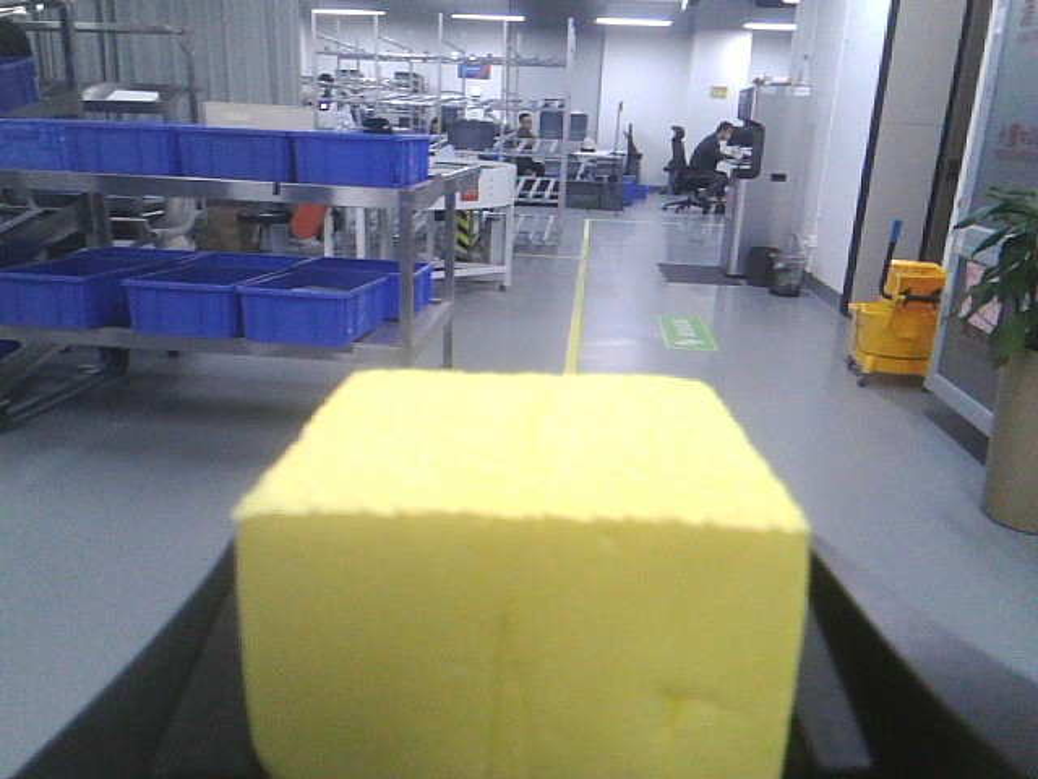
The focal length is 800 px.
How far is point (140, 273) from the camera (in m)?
2.698
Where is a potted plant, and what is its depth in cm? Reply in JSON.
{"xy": [1007, 357], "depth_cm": 211.5}
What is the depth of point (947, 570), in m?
2.054
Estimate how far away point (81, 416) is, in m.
2.845
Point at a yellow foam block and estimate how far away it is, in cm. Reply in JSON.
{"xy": [523, 568], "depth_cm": 6.8}
